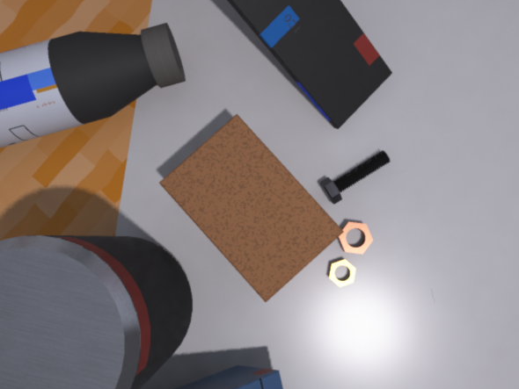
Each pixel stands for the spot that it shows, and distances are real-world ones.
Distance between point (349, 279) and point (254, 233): 6.6 centimetres
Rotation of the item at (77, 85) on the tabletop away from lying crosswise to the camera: 16 degrees
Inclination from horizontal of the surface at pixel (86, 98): 48 degrees
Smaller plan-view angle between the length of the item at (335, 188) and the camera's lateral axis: 32 degrees
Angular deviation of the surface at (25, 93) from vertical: 69 degrees
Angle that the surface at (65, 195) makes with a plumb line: 90 degrees
